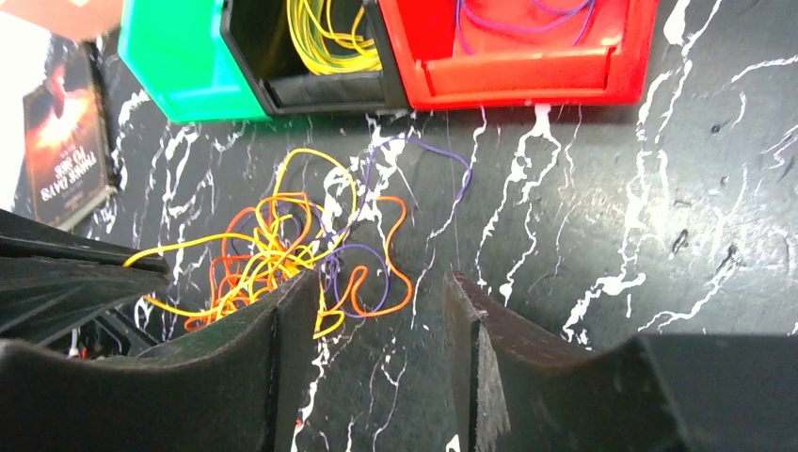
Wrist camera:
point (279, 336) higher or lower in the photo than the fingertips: lower
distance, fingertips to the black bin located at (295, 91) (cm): 18.1
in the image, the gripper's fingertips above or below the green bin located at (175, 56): below
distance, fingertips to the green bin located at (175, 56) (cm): 31.9
